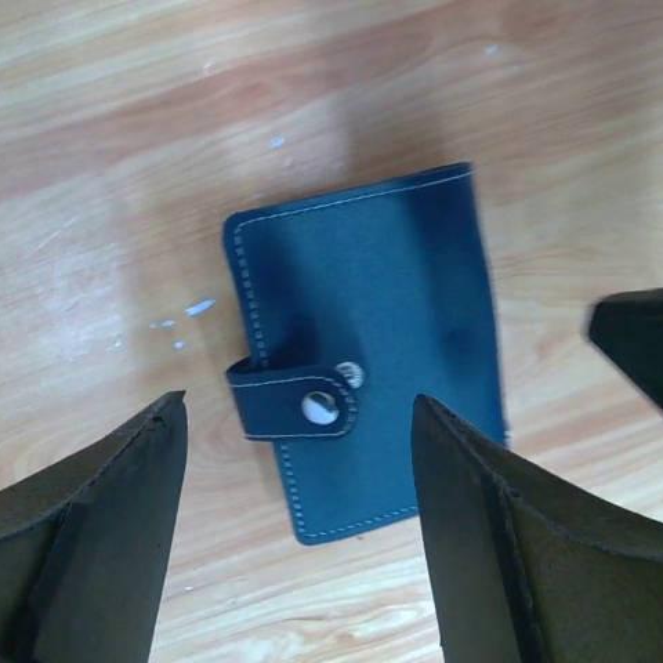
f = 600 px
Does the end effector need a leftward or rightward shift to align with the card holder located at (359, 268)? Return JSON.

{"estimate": "right"}

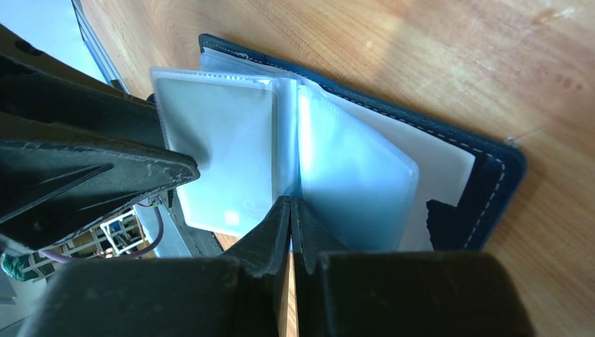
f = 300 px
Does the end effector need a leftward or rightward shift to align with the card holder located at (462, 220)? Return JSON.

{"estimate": "right"}

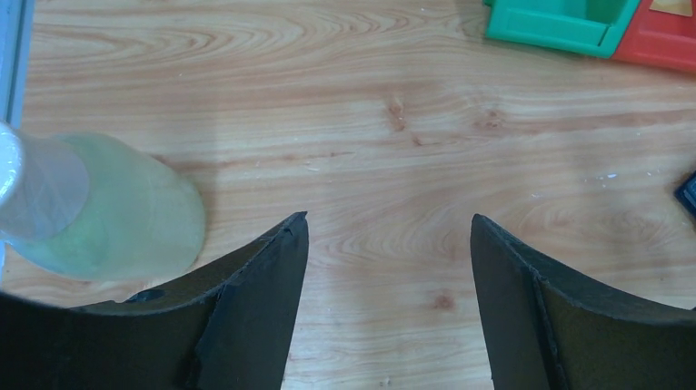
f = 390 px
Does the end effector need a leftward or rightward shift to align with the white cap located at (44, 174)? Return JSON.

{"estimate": "left"}

